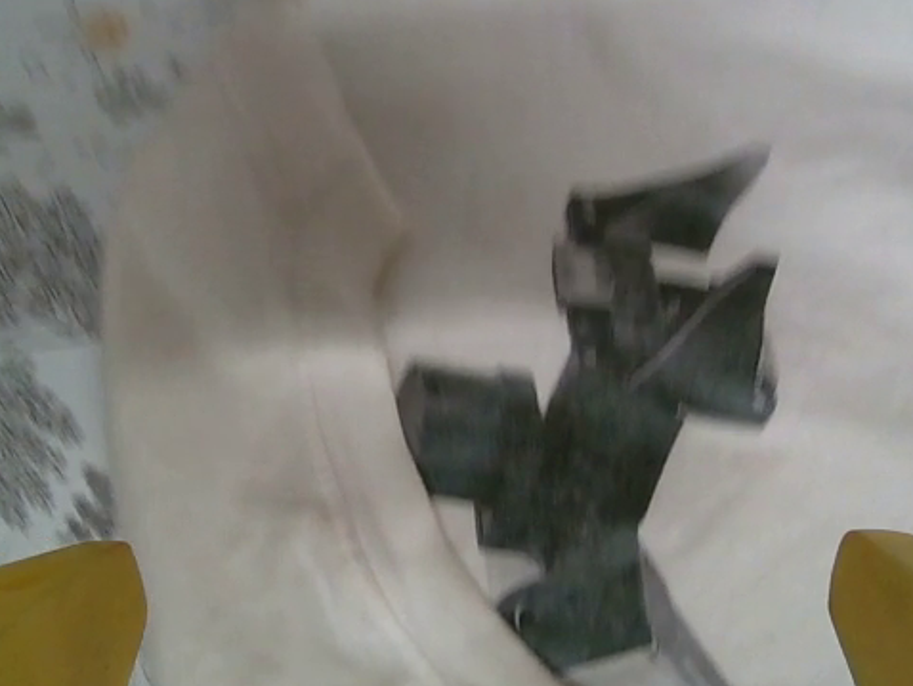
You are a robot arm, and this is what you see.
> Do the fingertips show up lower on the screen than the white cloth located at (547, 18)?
Yes
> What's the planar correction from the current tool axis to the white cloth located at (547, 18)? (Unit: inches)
0.8 inches to the right, 2.0 inches up
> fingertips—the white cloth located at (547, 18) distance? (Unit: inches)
Around 7.1 inches
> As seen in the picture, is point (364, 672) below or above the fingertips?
Below
